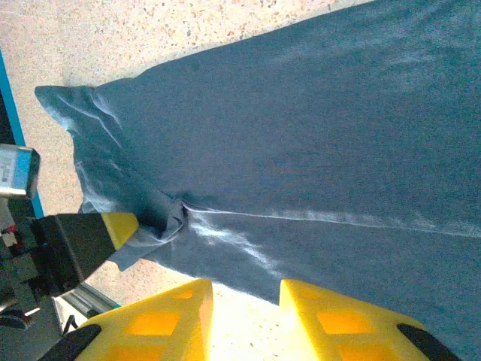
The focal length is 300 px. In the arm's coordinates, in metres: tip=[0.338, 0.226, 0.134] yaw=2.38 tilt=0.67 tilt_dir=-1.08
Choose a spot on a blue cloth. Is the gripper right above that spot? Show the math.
Blue cloth: at (306, 150)
Spot straight below the gripper: (360, 195)
Offset right in the picture ≈ -0.038 m
Offset up in the picture ≈ 0.026 m
Picture right, in the arm's axes = (cos(yaw), sin(yaw)) = (cos(2.38), sin(2.38)) = (-0.724, 0.690)
Picture up, in the arm's axes = (-sin(yaw), cos(yaw)) = (-0.690, -0.724)
Move = offset right × picture right + offset up × picture up = -0.038 × (-0.724, 0.690) + 0.026 × (-0.690, -0.724) = (0.010, -0.045) m
Goal = tip + move = (0.338, 0.226) + (0.010, -0.045) = (0.348, 0.181) m
Length of the move = √(0.010² + (-0.045)²) = 0.046 m
Lined up (within 0.02 m)? 0.046 ≥ 0.02, so no
